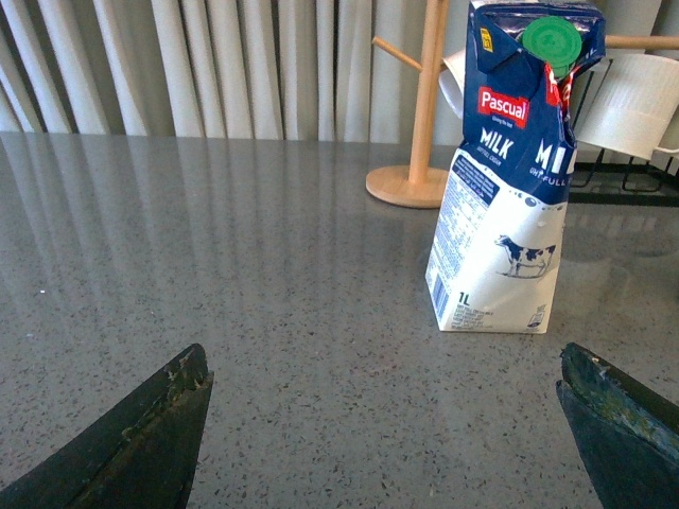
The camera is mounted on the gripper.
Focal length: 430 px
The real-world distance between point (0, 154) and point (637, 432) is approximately 790 mm.
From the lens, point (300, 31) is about 641 mm away.
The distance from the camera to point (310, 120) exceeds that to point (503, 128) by 474 mm.
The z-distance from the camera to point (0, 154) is 612 mm.
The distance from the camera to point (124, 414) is 73 mm.
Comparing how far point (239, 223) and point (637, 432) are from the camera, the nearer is point (637, 432).
